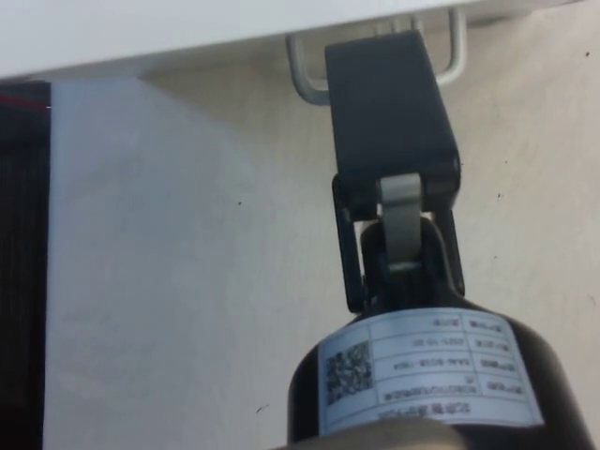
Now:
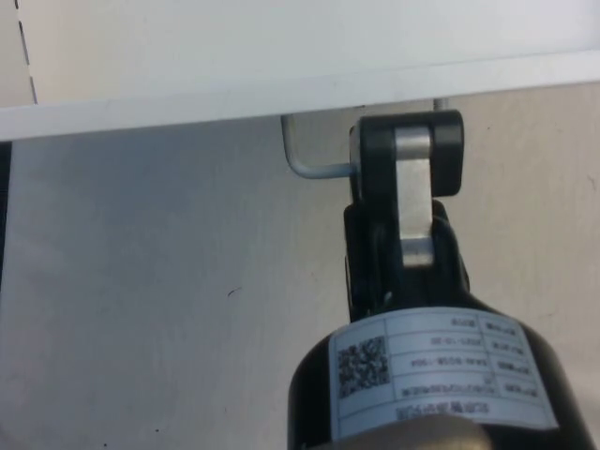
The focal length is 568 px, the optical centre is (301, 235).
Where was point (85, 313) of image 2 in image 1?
[124, 433]
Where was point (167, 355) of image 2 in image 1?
out of view
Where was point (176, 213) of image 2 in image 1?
[205, 342]
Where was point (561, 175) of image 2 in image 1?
[563, 295]
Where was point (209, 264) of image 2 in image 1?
[238, 385]
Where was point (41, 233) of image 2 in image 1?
[79, 366]
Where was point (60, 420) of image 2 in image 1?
out of view
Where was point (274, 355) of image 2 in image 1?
out of view
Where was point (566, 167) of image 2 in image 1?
[568, 288]
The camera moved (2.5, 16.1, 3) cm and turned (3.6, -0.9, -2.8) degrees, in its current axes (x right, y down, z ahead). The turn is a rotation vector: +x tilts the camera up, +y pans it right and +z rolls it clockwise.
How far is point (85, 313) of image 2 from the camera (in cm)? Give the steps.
Same point in image 1: (124, 433)
Lens distortion: small
Without the rotation = (124, 433) rotated by (-3.6, 0.9, 2.8) degrees = (119, 464)
Parallax in y = 464 − 313 = 151 px
Pixels from centre = 464 − 235 = 229 px
Depth = (focal length × move down − pixels from centre × move ahead) / parallax = (568 × 16.1 − 229 × 3) / 151 = (9144.8 − 687) / 151 = 8457.8 / 151 = 56.0 cm
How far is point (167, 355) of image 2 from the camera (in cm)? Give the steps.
Same point in image 1: out of view, so can't triangulate
Depth by eye ≈ 57.5 cm
